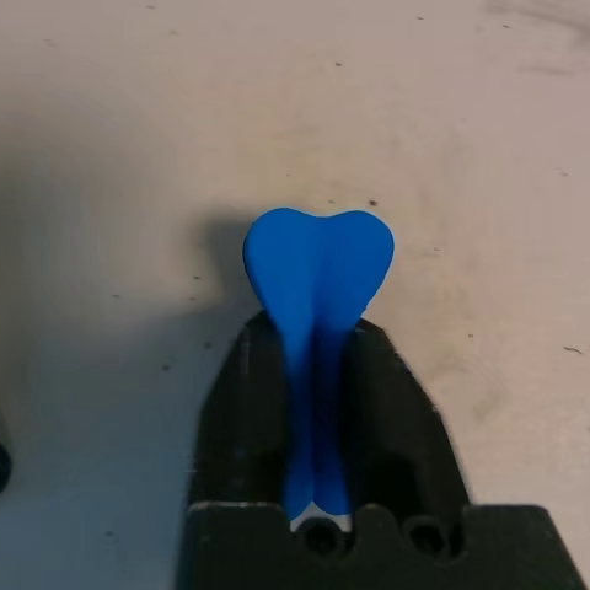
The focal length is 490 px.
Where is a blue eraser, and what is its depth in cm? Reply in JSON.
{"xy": [318, 263], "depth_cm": 10.4}
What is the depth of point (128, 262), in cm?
12.0
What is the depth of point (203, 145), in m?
0.12
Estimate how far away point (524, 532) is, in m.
0.06
